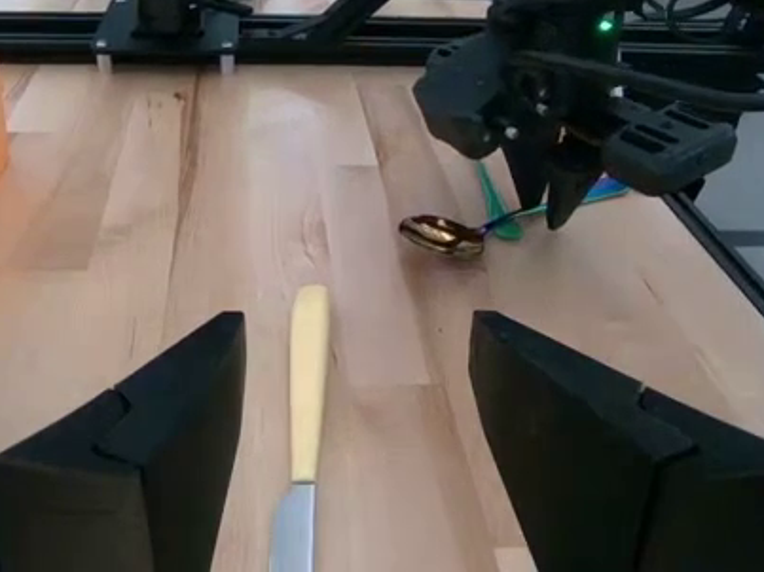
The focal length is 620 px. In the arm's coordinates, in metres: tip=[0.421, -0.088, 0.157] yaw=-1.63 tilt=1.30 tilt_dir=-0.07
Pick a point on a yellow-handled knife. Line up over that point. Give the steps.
Yellow-handled knife: pixel (308, 385)
Spot straight below the gripper: below the image
Error right in the image ≈ -0.001 m
Error up in the image ≈ 0.115 m
Image right, in the arm's axes = (cos(yaw), sin(yaw)) = (cos(-1.63), sin(-1.63)) = (-0.059, -0.998)
Image up, in the arm's axes = (-sin(yaw), cos(yaw)) = (0.998, -0.059)
Move = error right · image right + error up · image up = -0.001 · (-0.059, -0.998) + 0.115 · (0.998, -0.059) = (0.115, -0.006) m
Goal = tip + move = (0.421, -0.088) + (0.115, -0.006) = (0.536, -0.094) m
Length of the move = √(0.115² + (-0.006)²) = 0.115 m
Lined up before the move (within 0.02 m)? 0.115 ≥ 0.02, so no
